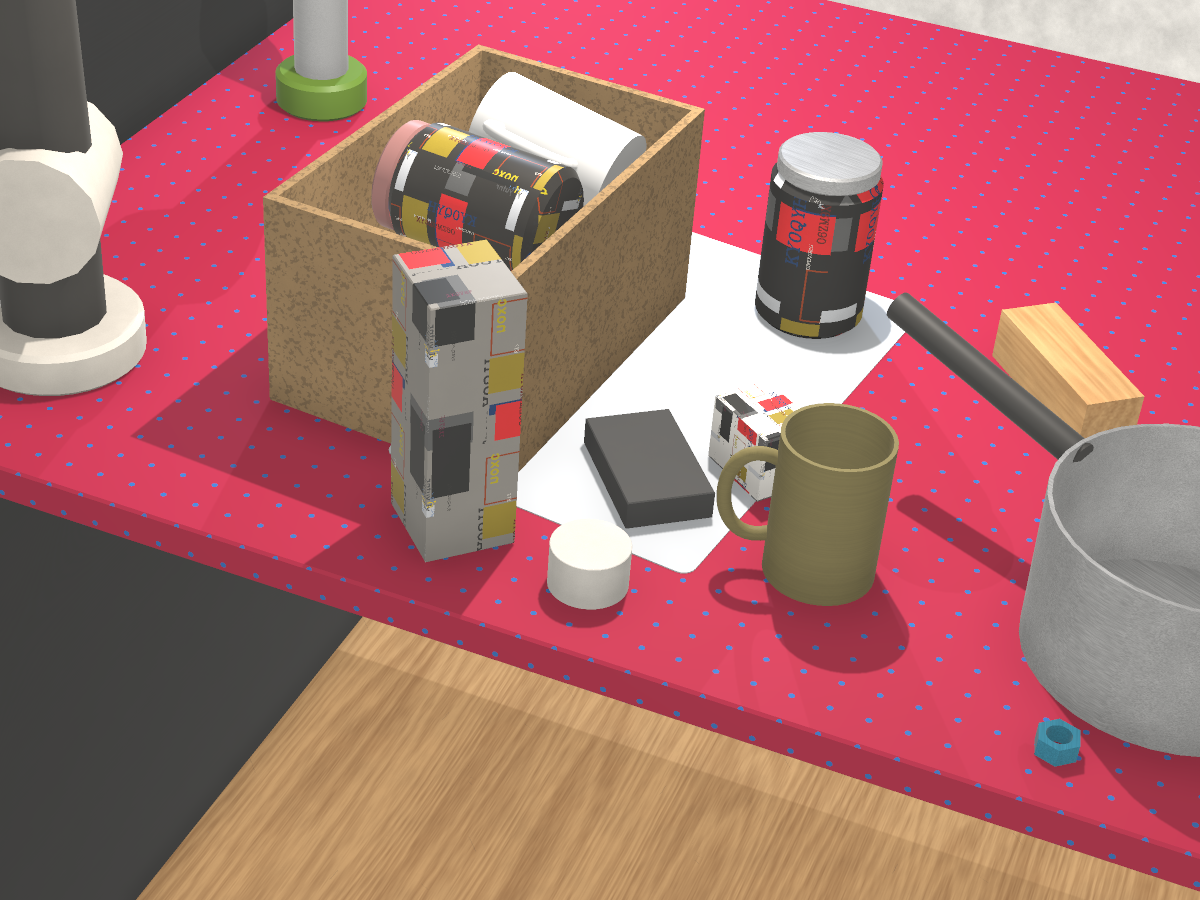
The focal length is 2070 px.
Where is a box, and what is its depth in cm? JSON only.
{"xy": [456, 397], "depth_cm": 131.8}
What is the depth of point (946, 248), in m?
1.781
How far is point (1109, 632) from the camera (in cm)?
125.9
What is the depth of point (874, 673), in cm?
132.8
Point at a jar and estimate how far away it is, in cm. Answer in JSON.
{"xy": [471, 191], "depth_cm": 145.3}
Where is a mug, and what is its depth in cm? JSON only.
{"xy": [821, 502], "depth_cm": 133.1}
